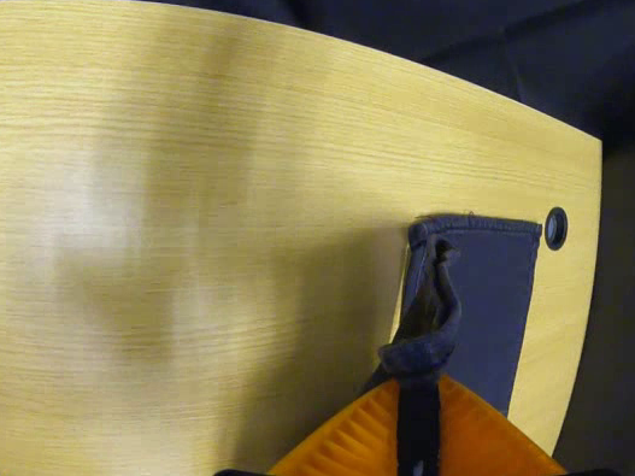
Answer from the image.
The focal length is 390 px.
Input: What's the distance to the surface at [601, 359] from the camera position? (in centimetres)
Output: Estimated at 41.3 cm.
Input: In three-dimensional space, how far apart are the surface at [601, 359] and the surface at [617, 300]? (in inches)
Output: 4.1 in
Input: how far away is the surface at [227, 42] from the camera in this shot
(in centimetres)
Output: Estimated at 21.2 cm.
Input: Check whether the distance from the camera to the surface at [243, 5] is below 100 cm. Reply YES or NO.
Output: YES
